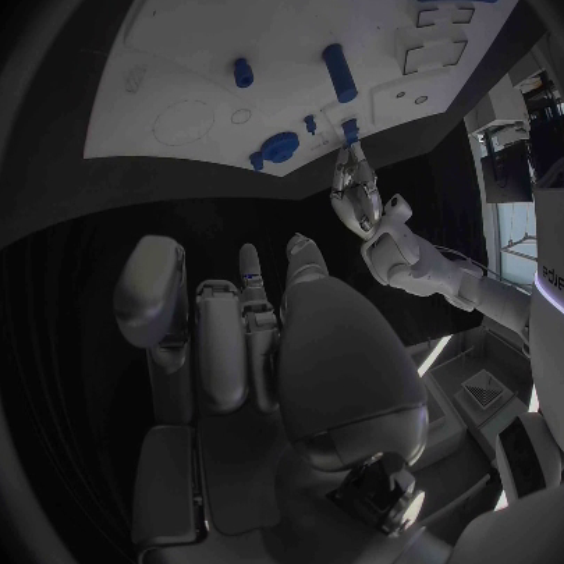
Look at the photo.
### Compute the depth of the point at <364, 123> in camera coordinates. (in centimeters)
about 25.5cm

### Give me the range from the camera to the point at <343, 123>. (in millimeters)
about 238mm

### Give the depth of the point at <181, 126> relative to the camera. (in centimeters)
about 15.0cm

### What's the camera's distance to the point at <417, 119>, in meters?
about 0.256m

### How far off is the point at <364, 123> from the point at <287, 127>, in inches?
about 5.5in

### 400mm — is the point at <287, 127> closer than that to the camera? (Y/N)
Y

